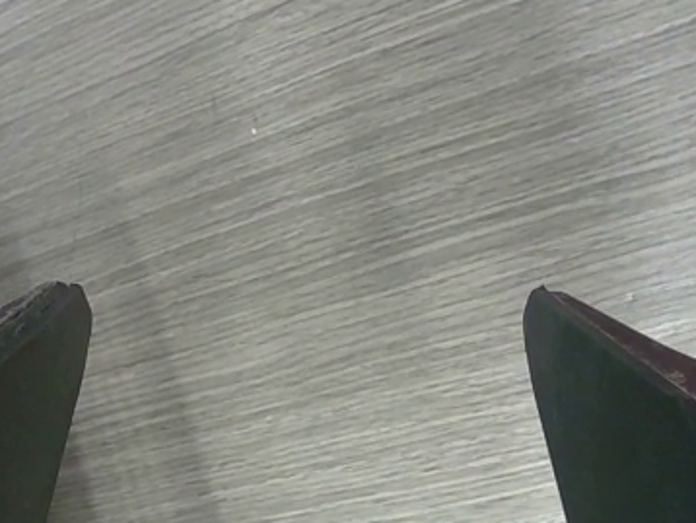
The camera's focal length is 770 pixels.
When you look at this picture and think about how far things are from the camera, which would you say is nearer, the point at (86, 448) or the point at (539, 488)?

Should be the point at (539, 488).

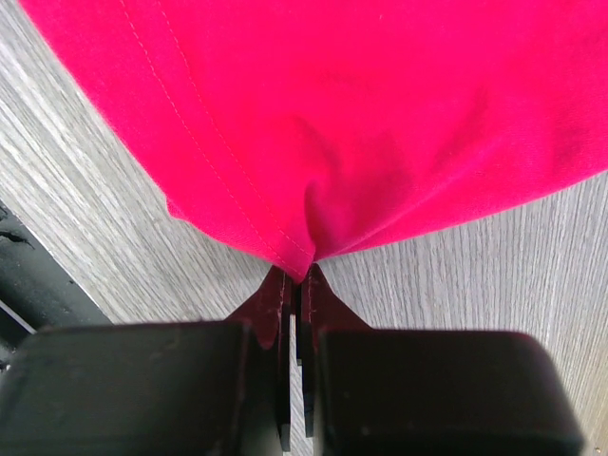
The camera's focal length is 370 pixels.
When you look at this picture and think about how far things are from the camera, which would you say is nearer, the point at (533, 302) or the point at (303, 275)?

Should be the point at (303, 275).

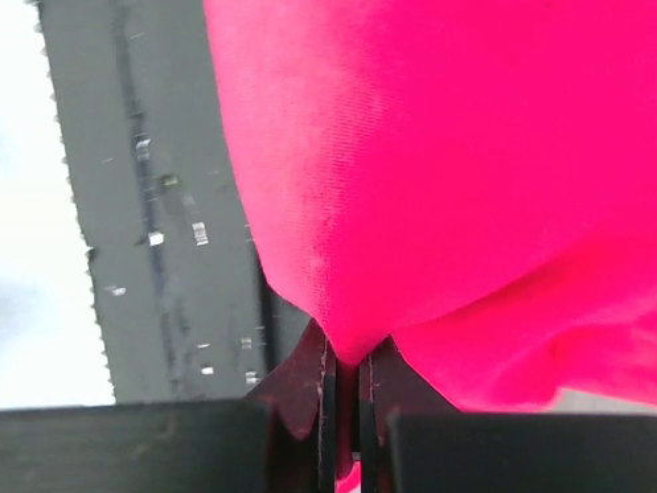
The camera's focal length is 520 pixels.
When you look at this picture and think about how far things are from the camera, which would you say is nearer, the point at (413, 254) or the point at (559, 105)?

Should be the point at (413, 254).

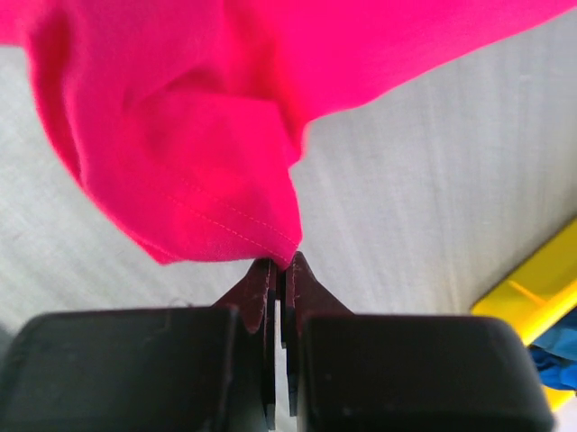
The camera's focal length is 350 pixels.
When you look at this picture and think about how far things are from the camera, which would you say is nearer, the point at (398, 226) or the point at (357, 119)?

Should be the point at (357, 119).

